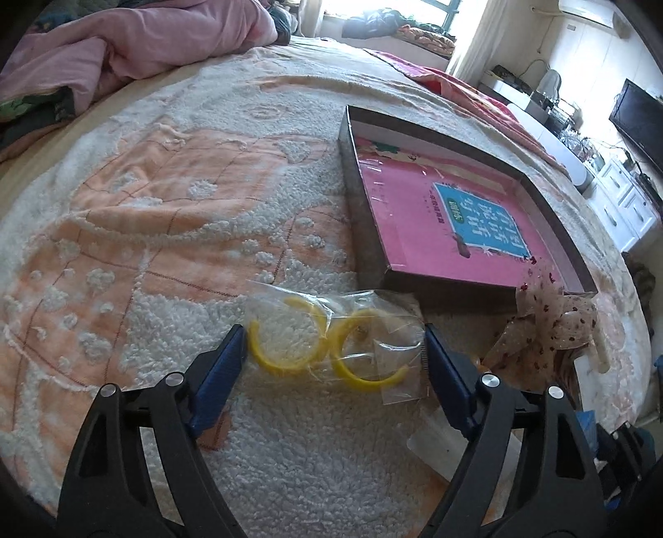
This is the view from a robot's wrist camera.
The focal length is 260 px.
| distance from camera to pixel <381, 291> (cm) | 12 |
| distance from camera to the peach-and-white fleece blanket located at <174, 232> (cm) | 14 |
| distance from camera to the shallow dark-rimmed pink tray located at <435, 290> (cm) | 13 |
| distance from camera to pixel <207, 149> (cm) | 22 |
